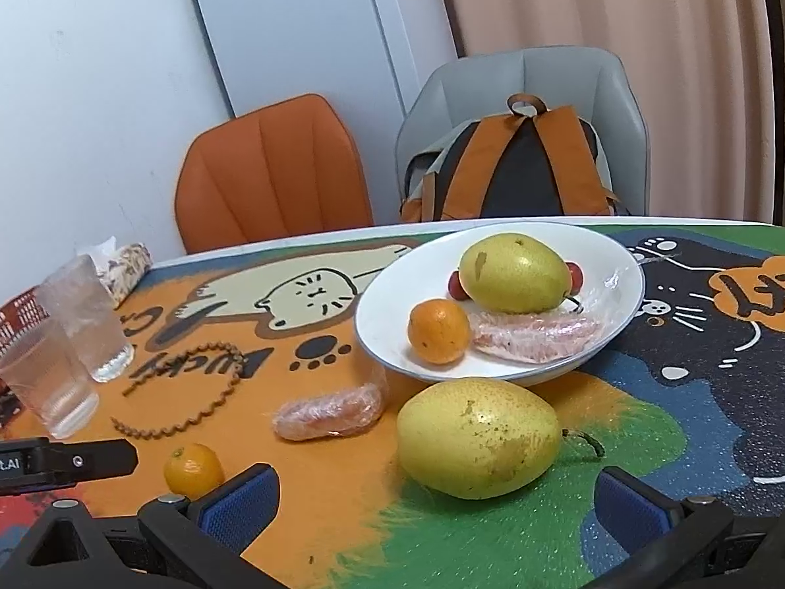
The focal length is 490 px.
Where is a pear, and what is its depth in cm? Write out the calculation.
Location: (510, 273)
Opposite edges: (459, 273), (570, 273)
Span in the image = 570 - 459 = 111 px
Physical span: about 7.8 cm
Depth = focal length * physical span / span in the image = 490 * 7.8 / 111 = 34.4 cm
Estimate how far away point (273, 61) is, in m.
1.033
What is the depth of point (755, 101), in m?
1.096
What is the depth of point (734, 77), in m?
1.074
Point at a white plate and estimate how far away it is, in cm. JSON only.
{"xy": [612, 276], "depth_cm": 32.9}
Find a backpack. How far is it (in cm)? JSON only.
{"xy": [506, 166], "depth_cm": 73.1}
